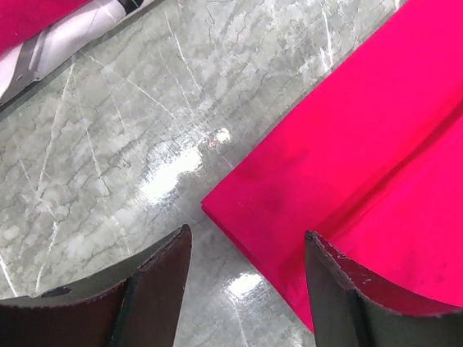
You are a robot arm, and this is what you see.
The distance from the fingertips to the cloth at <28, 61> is 14.5 cm.
